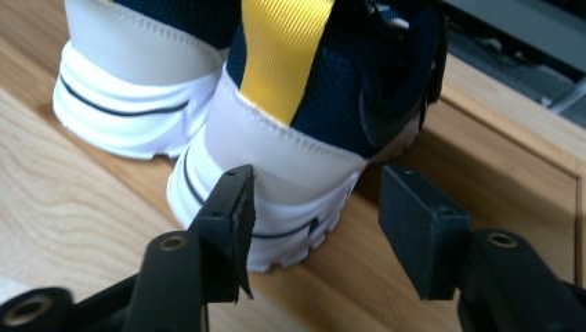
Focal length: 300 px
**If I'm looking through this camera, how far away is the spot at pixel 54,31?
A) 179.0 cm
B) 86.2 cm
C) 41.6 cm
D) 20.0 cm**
D) 20.0 cm

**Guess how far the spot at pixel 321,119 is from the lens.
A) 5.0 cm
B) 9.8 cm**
B) 9.8 cm

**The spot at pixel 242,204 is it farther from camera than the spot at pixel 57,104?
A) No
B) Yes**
A) No

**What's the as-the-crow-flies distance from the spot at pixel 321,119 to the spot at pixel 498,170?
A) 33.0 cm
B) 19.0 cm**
B) 19.0 cm

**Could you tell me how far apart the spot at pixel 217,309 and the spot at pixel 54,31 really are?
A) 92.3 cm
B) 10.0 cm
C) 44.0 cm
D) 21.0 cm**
D) 21.0 cm

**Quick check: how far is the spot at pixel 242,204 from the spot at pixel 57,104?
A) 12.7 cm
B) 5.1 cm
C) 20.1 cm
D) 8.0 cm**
A) 12.7 cm

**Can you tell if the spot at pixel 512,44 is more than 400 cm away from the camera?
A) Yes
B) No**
B) No

